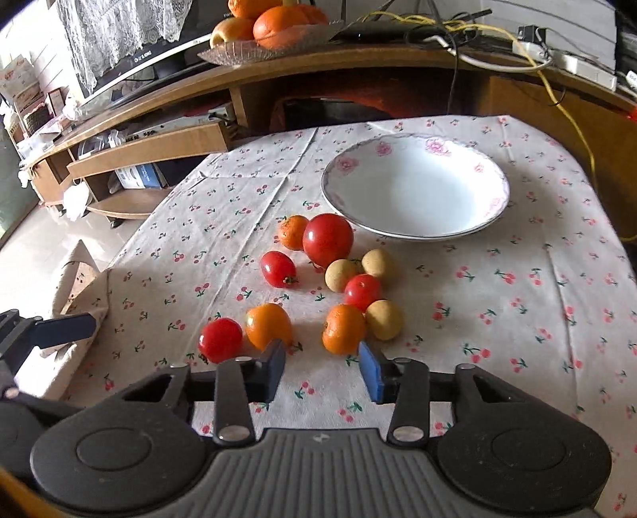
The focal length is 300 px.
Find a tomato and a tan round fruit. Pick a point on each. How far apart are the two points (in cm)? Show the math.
Tomato: pixel (328, 236), depth ≈ 22.8 cm
Tan round fruit: pixel (383, 317), depth ≈ 18.7 cm
Gap across the image ≈ 6.7 cm
Depth gap = 22.8 − 18.7 = 4.1 cm
Total distance = √(gap across the image² + depth gap²) = √(6.7² + 4.1²) = 7.9 cm
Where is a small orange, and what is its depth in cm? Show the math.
Position in the image: (343, 331)
Edges: (339, 354), (350, 305)
Apparent span = √((350 − 339)² + (354 − 305)²) = 50 px
Actual span ≈ 3.2 cm
Distance = focal length × actual span / apparent span = 300 × 3.2 / 50 = 19.2 cm
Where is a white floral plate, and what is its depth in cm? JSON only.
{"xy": [417, 187], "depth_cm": 29.4}
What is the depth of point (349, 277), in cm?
22.0
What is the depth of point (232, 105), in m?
0.46
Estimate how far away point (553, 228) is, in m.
0.23
